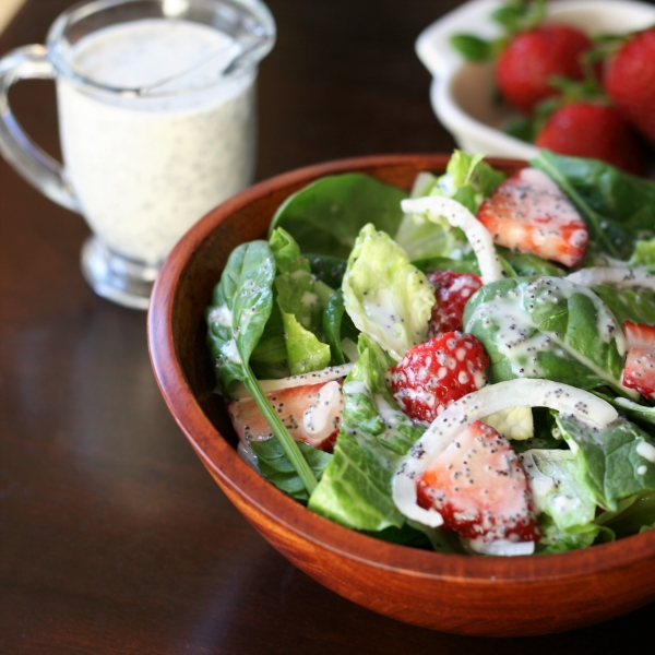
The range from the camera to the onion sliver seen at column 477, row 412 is 13.8 inches.
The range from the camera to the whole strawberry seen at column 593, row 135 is 21.4 inches.
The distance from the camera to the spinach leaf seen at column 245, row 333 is 14.6 inches.
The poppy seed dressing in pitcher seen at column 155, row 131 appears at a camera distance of 18.5 inches.
